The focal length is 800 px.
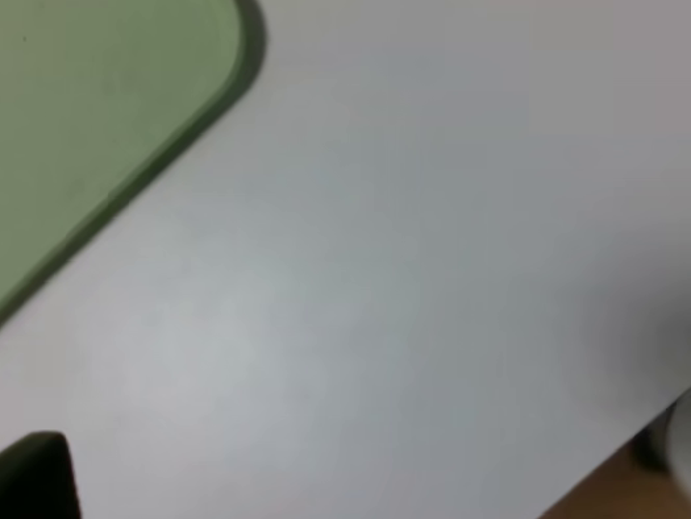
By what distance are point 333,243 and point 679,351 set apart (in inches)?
5.72

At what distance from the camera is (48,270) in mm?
368

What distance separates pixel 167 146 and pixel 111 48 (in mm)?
53

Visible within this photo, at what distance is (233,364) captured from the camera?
1.146ft

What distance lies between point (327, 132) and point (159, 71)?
0.079 meters

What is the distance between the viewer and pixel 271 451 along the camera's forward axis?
34.3 cm

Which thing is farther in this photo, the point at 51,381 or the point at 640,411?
the point at 51,381

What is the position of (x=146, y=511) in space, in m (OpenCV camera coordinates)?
(-0.088, 0.112, 0.355)

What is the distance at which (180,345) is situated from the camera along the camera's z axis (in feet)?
1.164

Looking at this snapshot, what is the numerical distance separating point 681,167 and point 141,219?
0.750ft

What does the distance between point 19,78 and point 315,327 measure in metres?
0.176

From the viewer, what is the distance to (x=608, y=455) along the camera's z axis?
12.21 inches

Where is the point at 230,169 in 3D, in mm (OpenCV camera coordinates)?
(-50, -39, 353)

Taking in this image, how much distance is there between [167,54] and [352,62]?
0.082 m

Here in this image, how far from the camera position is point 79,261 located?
367mm

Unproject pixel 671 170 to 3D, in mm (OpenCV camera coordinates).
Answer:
(128, -35, 314)

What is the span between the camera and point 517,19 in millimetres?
331

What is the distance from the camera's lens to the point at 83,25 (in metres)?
0.367

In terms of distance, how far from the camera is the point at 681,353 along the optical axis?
1.006ft
